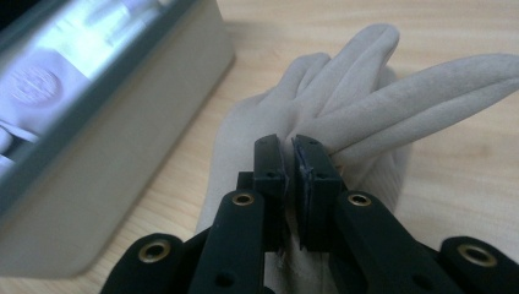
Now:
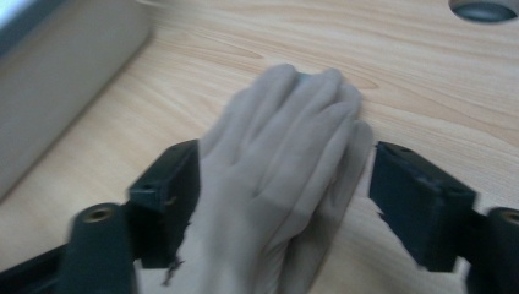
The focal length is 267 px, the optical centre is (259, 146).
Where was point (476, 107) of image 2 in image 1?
out of view
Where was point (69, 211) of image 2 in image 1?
hidden
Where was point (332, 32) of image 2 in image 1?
[456, 31]
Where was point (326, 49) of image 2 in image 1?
[458, 48]
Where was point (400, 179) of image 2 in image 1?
on the gripper
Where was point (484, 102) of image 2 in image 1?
out of view
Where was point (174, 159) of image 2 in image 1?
on the gripper
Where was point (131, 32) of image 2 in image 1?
[221, 53]
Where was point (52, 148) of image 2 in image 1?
[148, 185]
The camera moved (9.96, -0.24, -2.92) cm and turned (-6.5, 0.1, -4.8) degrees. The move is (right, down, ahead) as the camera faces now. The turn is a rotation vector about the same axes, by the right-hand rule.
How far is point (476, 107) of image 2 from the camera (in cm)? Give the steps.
In image 1: out of view, so can't triangulate
Estimated depth ~ 16.2 cm
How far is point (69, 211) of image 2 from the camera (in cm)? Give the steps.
In image 1: hidden, so can't triangulate
Estimated depth ~ 20.3 cm
